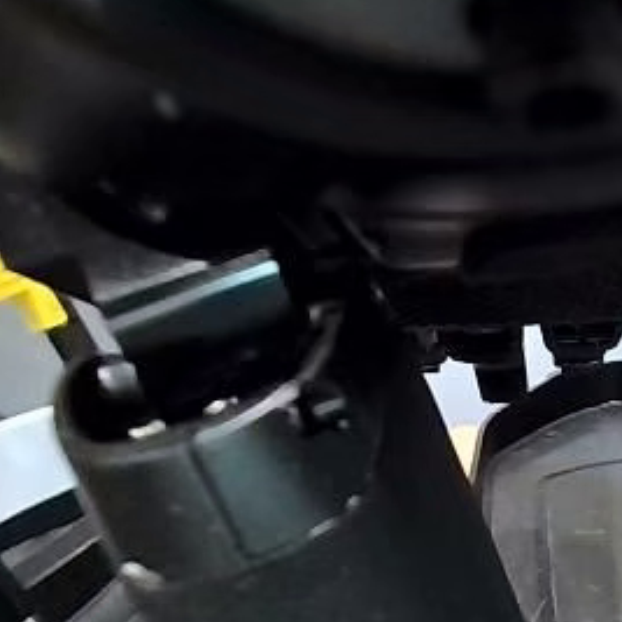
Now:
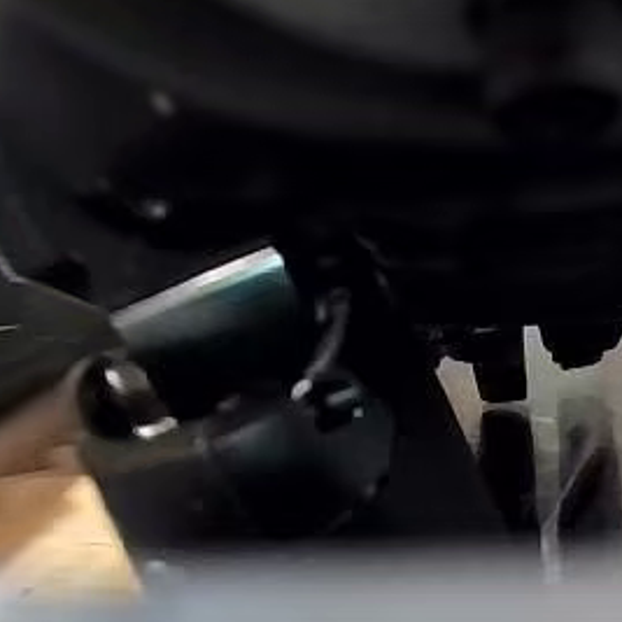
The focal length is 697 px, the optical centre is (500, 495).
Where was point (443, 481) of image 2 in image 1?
moved
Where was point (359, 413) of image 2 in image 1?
on the gripper
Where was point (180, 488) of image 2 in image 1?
on the gripper
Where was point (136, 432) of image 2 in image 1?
on the gripper
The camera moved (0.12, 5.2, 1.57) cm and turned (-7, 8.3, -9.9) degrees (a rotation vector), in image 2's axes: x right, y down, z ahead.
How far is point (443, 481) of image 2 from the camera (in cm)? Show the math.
In image 1: it moved, so can't triangulate
Estimated depth ≈ 6.3 cm
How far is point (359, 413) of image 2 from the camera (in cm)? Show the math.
In image 1: it moves with the camera, so can't triangulate
Estimated depth ≈ 6.0 cm
